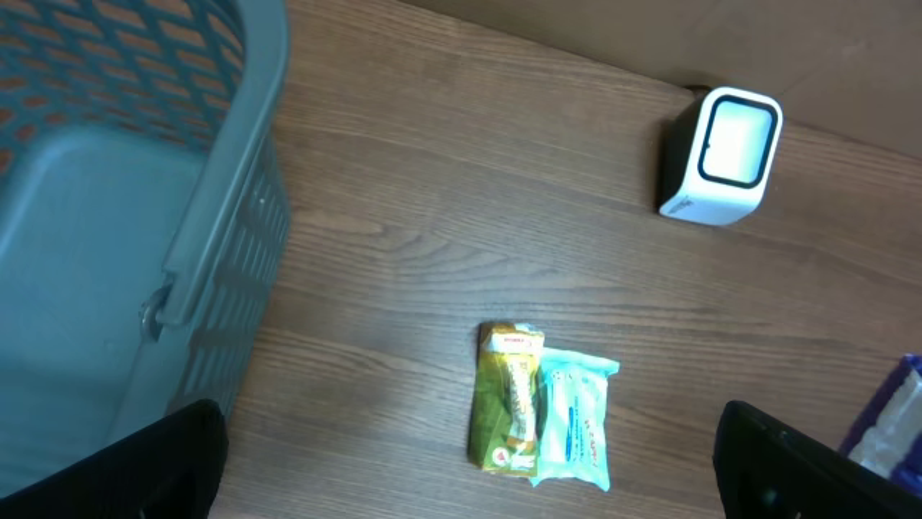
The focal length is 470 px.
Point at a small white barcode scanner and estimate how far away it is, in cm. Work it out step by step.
Location: (722, 137)
Edges: (700, 223), (734, 89)
Apparent size = √((734 - 700)² + (223 - 89)²) = 138 px
True size ≈ 13.8 cm
Distance from the camera = focal length × true size / apparent size = 470 × 13.8 / 138 = 47.0 cm
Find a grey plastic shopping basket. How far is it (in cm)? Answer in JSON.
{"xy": [146, 216], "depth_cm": 42.3}
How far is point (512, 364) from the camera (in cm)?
42.2
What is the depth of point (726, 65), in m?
0.506
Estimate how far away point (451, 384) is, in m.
0.457
